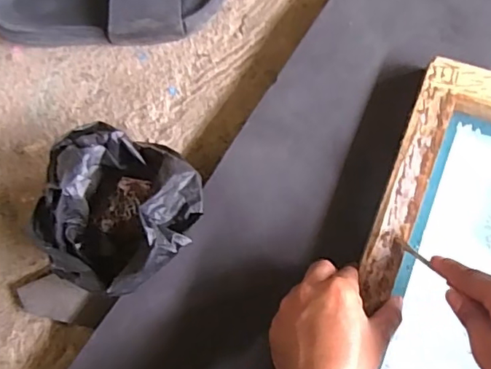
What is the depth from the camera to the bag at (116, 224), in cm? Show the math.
Opposite edges: (44, 187), (190, 243)
True span parallel to the image plane: about 15.6 cm
Span in pixels = sqrt((190 - 44)^2 + (243 - 187)^2) = 156 px
Focal length: about 530 px
Distance from the camera = focal length * true span / span in pixels = 530 * 15.6 / 156 = 53.0 cm
